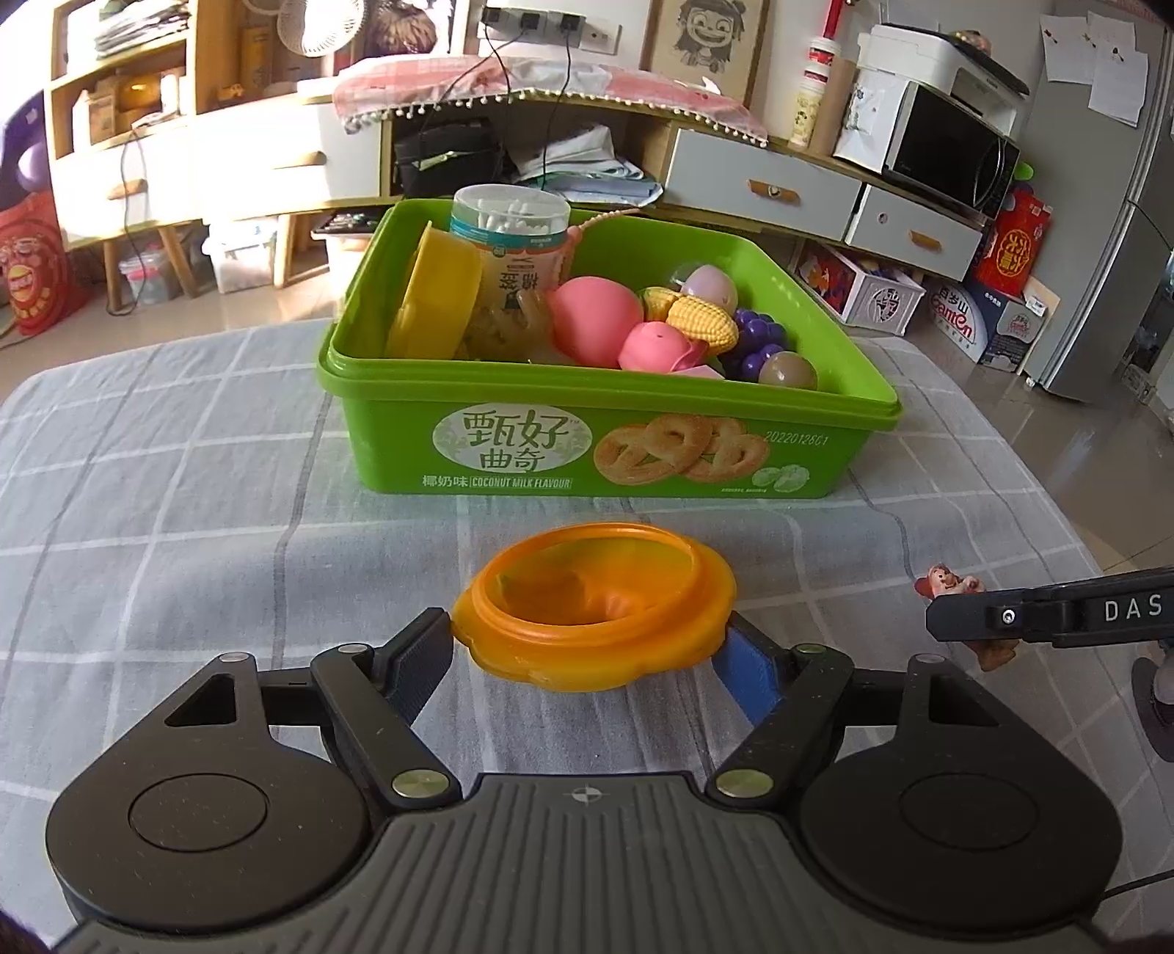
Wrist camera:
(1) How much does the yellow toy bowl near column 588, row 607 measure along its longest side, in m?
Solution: ~0.071 metres
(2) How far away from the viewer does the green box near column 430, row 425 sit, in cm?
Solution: ~19.4 centimetres
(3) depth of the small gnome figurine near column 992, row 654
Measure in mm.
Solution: ~172 millimetres
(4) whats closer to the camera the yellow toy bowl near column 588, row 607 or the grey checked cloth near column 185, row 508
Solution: the yellow toy bowl
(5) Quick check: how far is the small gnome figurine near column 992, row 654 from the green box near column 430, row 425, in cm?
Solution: ~24.1 centimetres
